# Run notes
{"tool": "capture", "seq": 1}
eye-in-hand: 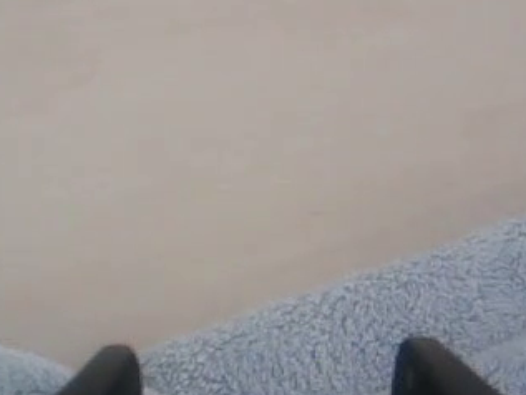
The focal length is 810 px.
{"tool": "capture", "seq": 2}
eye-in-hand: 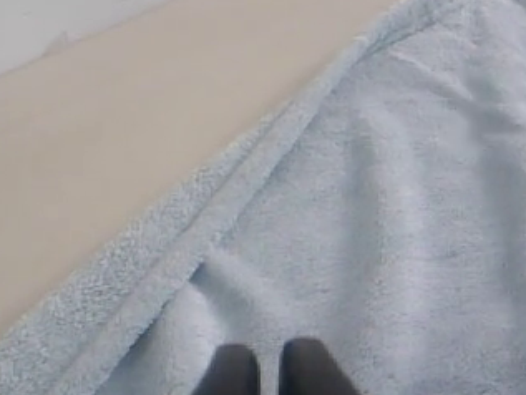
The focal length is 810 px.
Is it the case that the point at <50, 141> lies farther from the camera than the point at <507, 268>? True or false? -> true
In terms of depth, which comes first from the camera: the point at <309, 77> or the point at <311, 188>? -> the point at <311, 188>
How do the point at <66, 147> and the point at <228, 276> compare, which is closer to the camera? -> the point at <228, 276>
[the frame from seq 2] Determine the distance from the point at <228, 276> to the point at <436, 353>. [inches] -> about 3.9 inches
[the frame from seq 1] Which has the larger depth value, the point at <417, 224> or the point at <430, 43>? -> the point at <430, 43>
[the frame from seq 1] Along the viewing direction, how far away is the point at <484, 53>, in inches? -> about 13.1 inches
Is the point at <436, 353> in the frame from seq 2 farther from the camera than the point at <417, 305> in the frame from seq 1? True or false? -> true
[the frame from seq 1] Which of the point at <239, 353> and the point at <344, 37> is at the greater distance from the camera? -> the point at <344, 37>
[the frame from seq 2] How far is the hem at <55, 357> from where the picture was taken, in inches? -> about 13.4 inches
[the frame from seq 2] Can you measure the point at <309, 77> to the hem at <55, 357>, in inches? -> about 10.3 inches
